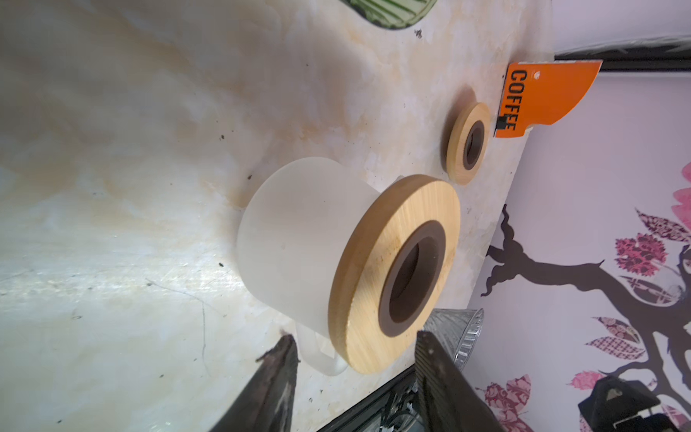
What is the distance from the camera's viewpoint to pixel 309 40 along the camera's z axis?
0.159 metres

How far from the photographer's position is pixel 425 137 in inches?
11.38

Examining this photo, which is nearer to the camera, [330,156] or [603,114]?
[330,156]

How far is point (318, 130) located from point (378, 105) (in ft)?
0.219

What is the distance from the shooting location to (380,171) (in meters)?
0.250

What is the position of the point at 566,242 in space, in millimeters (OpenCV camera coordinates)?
(554, 61, 632)

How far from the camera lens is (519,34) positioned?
1.313 ft

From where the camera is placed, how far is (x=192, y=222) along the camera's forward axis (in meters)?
0.146

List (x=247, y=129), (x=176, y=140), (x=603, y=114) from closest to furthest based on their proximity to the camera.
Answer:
(x=176, y=140) → (x=247, y=129) → (x=603, y=114)

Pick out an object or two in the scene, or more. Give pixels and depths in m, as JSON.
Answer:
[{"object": "orange filter box", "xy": [550, 95], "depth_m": 0.380}, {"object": "desk", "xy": [140, 184], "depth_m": 0.124}]

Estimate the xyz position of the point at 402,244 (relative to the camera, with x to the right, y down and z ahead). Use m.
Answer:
(0.026, 0.011, 0.116)

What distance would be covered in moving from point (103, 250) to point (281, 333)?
5.44 inches

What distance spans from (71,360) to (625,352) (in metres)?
0.874

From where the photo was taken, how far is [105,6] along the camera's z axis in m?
0.098

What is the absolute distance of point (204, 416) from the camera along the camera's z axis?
19.4 centimetres

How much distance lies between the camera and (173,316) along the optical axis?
0.511 ft

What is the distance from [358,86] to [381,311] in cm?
15.7

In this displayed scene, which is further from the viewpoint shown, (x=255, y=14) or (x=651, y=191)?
(x=651, y=191)
